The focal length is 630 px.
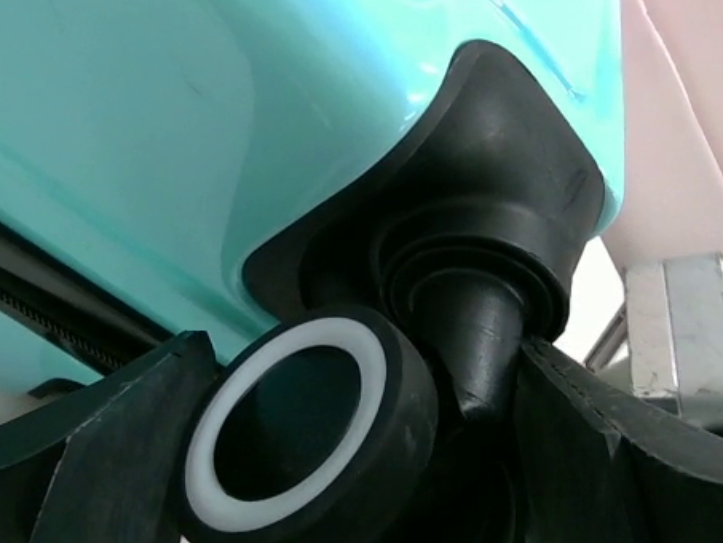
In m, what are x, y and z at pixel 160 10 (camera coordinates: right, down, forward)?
(-0.036, -0.047, 0.110)

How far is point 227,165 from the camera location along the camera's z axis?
5.28 inches

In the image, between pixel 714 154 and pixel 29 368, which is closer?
pixel 29 368

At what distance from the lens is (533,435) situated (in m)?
0.118

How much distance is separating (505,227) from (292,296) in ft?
0.200

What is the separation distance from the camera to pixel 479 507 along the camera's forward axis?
0.377 ft

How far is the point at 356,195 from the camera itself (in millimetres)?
132

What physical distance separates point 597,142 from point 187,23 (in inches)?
3.98

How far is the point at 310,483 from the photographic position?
100 mm

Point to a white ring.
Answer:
(307, 443)

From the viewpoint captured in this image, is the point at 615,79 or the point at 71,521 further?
the point at 615,79

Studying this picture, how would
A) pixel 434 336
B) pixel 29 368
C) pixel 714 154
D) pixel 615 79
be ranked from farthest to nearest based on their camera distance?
pixel 714 154 > pixel 29 368 > pixel 615 79 > pixel 434 336

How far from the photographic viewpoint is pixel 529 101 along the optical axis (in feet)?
0.446

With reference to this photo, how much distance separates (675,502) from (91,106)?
0.127 metres

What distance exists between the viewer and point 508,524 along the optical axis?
4.57 inches

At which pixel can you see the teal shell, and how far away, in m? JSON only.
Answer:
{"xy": [187, 74], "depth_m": 0.119}

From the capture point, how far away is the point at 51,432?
87 millimetres

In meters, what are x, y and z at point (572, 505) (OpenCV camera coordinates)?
(0.034, 0.038, 0.099)

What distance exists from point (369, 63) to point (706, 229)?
2.341 feet
